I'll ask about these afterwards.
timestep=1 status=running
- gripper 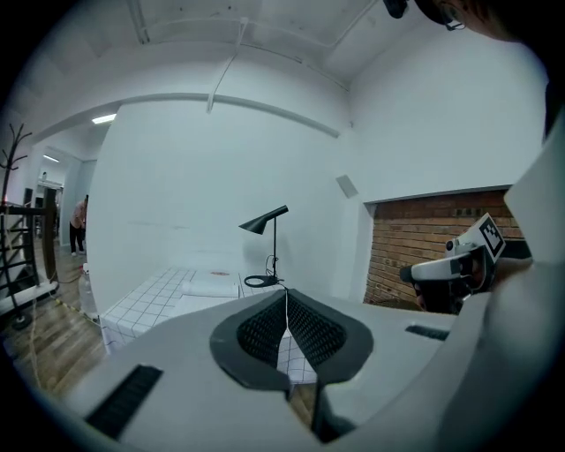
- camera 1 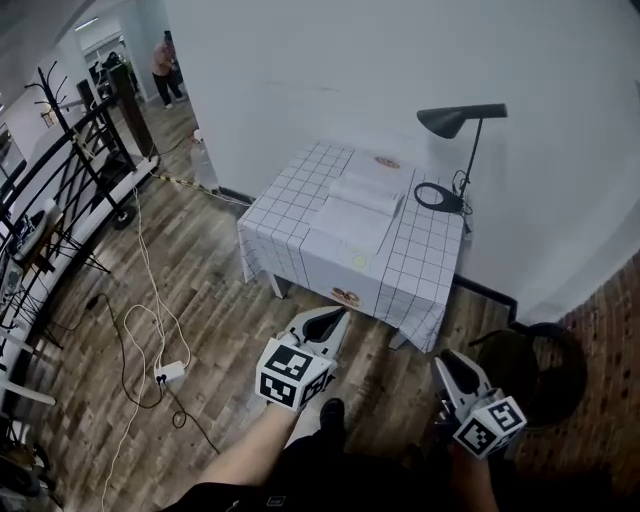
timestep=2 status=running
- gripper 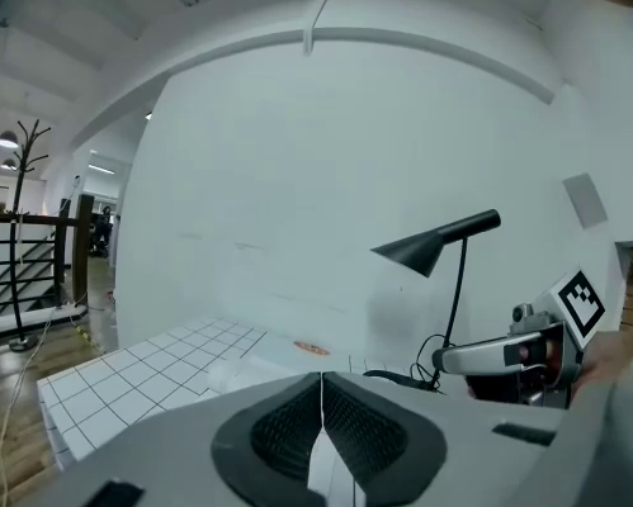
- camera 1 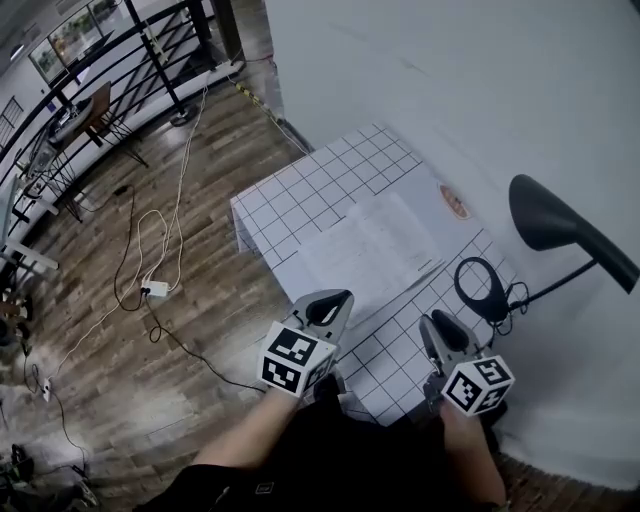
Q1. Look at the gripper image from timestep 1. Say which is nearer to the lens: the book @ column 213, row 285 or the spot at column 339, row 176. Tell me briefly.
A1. The nearer one is the book @ column 213, row 285.

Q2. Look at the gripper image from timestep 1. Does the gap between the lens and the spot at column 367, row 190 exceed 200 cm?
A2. no

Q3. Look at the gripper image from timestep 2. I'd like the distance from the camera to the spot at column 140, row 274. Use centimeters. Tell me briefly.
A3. 84.2 cm from the camera.

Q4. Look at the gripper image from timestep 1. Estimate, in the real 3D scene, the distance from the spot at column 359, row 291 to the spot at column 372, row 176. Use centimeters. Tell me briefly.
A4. roughly 111.1 cm

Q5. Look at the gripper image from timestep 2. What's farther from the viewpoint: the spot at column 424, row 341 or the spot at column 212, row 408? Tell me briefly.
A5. That would be the spot at column 424, row 341.

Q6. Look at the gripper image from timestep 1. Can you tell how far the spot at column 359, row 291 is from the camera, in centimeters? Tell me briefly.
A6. It's about 113.0 cm away.

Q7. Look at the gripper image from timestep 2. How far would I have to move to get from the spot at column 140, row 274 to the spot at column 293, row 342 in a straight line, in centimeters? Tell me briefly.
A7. Roughly 95.9 cm.

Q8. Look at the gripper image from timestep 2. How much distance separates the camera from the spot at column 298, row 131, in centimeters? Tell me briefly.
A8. Its depth is about 69.8 cm.

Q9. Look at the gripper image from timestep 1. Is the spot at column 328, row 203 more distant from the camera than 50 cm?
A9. yes

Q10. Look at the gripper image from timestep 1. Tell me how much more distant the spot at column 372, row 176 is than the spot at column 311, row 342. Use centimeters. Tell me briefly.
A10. Depth difference is 97.4 cm.

